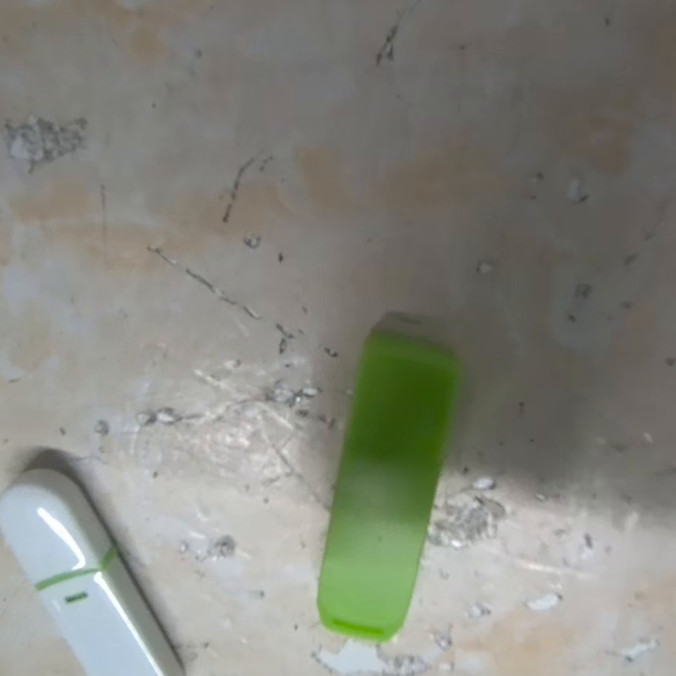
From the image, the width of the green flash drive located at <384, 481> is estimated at 2 cm.
